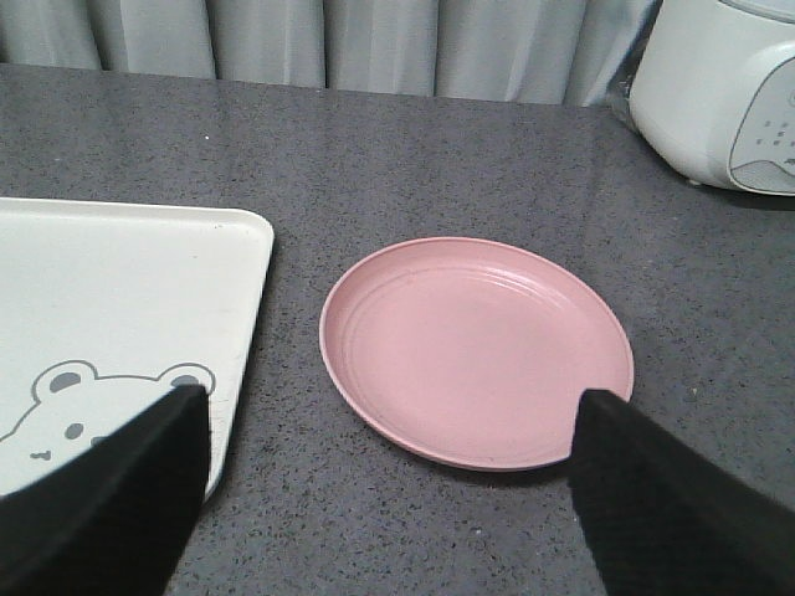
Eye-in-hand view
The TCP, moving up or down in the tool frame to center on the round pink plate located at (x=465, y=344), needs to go 5 inches down.
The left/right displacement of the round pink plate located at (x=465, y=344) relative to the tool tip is 2 inches right.
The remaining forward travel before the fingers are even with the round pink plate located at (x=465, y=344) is 10 inches.
